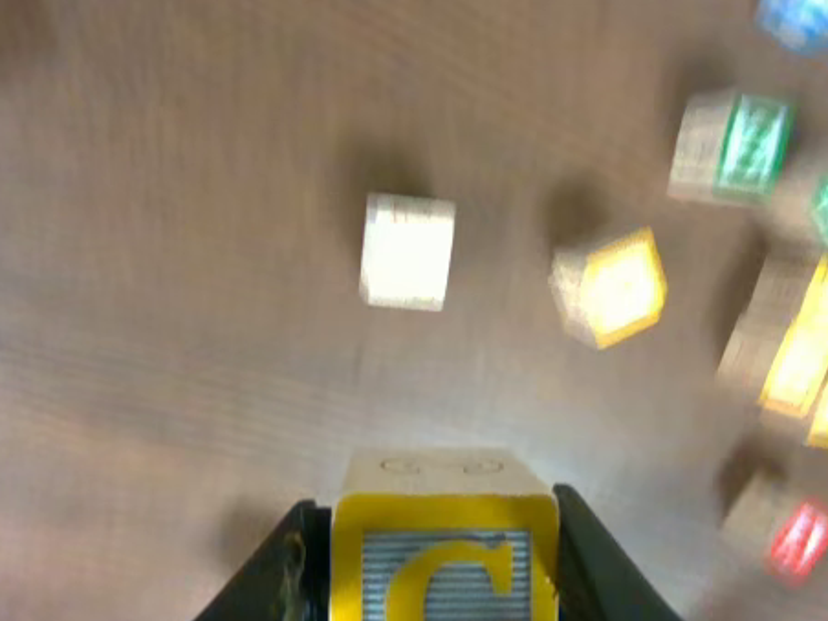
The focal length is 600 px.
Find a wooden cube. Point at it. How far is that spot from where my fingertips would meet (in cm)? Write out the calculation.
Where the fingertips would meet: at (414, 530), depth ≈ 9.5 cm
Wooden cube: at (735, 125), depth ≈ 24.4 cm
Ahead = object depth - fingertip depth = 24.4 - 9.5 = 14.9 cm
Right of the fingertips ≈ 13.1 cm
Down from the fingertips ≈ -11.4 cm
Total distance = √(ahead² + right² + down²) = √(14.9² + 13.1² + (-11.4)²) = 22.9 cm
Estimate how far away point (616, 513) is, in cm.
30.5
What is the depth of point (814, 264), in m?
0.273
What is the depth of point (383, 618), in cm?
8.2
